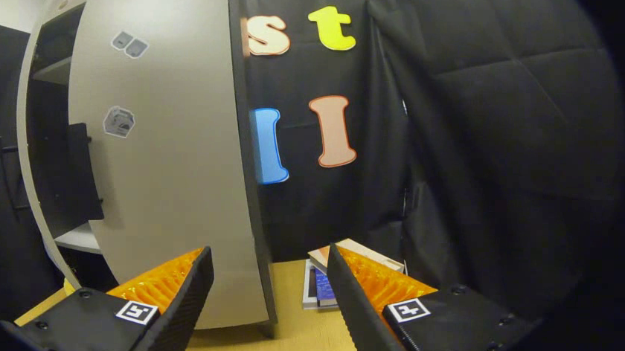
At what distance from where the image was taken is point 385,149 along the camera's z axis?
0.967 m

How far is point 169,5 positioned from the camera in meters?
0.195

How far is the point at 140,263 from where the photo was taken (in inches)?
9.82

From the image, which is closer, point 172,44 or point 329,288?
point 172,44

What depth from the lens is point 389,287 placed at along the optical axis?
10.3 centimetres

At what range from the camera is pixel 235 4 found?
0.776 ft

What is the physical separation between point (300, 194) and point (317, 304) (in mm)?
467

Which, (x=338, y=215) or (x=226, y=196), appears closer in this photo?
(x=226, y=196)

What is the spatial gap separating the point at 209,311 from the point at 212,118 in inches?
13.98

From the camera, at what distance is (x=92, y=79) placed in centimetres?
17.5

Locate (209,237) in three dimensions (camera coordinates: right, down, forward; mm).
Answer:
(-134, 99, 286)

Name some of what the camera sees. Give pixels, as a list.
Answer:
- shoe cabinet (53, 102)

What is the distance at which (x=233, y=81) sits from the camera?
0.859 feet

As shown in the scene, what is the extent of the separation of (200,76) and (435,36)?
2.476 feet

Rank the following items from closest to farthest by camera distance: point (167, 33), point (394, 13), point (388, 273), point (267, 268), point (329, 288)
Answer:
1. point (388, 273)
2. point (167, 33)
3. point (267, 268)
4. point (329, 288)
5. point (394, 13)

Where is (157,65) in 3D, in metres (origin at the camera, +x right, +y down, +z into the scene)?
(-0.188, -0.154, 0.214)

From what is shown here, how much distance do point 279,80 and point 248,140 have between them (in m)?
0.614

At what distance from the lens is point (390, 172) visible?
974mm
